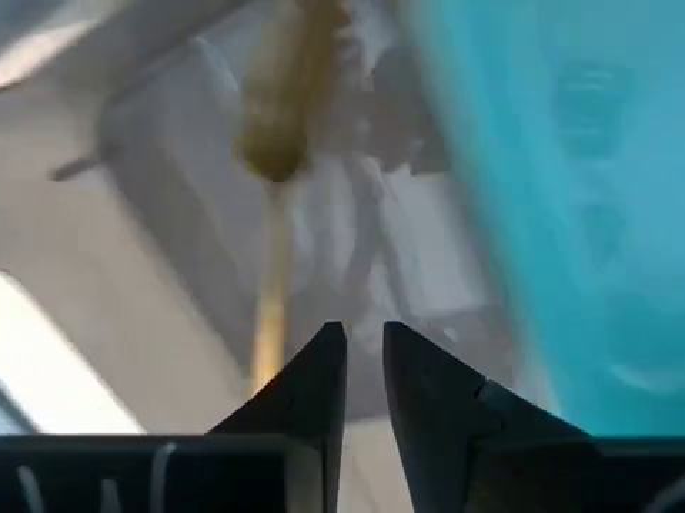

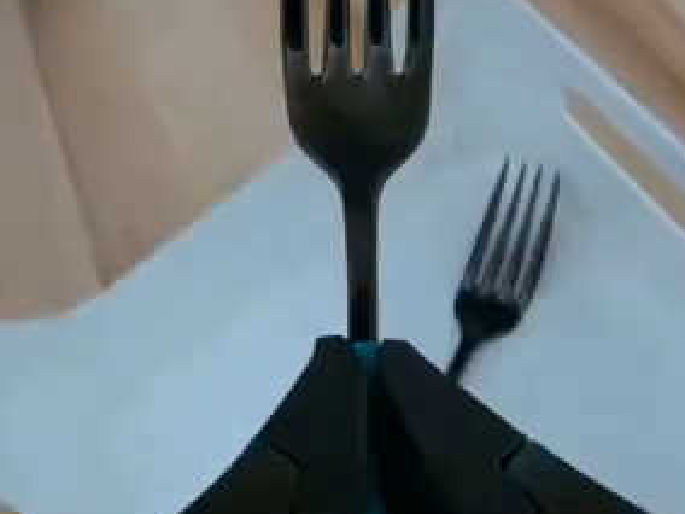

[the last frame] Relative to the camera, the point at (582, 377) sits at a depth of 9.4 inches.
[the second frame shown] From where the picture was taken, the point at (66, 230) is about 12.5 inches away.
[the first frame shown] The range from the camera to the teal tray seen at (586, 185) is 5.8 inches.
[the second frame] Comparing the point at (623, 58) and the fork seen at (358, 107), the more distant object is the point at (623, 58).
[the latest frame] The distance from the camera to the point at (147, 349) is 10.6 inches.
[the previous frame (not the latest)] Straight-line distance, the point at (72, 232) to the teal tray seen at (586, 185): 8.1 inches.
